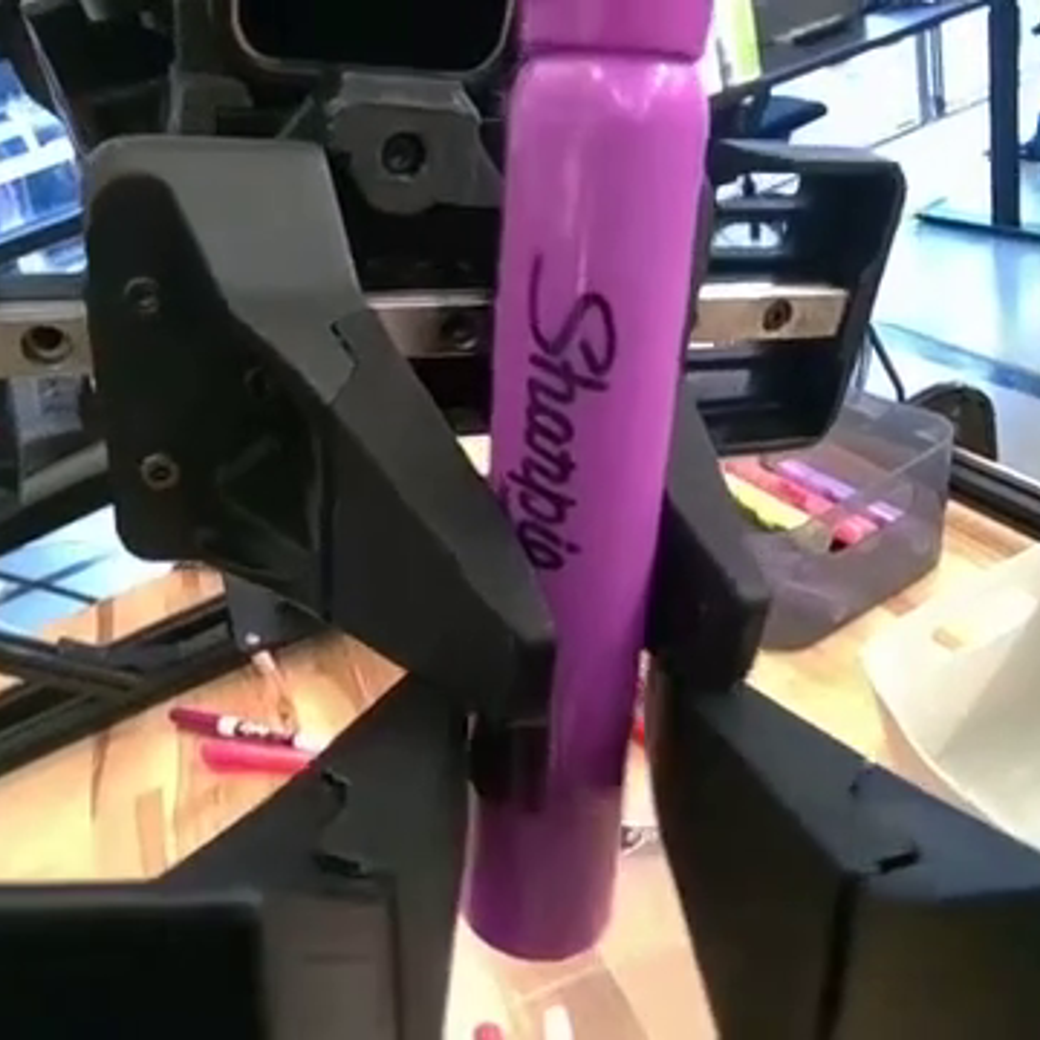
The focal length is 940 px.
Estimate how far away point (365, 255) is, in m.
0.147
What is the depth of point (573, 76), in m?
0.072
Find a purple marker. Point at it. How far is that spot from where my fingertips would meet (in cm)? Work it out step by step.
Where the fingertips would meet: pixel (569, 680), depth ≈ 10.9 cm
Purple marker: pixel (611, 111), depth ≈ 7.2 cm
Forward = object depth - fingertip depth = 7.2 - 10.9 = -3.7 cm
Right of the fingertips ≈ 0.0 cm
Down from the fingertips ≈ -5.0 cm
Total distance = sqrt(forward^2 + right^2 + down^2) = sqrt((-3.7)^2 + 0.0^2 + (-5.0)^2) = 6.2 cm
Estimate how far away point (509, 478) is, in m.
0.085
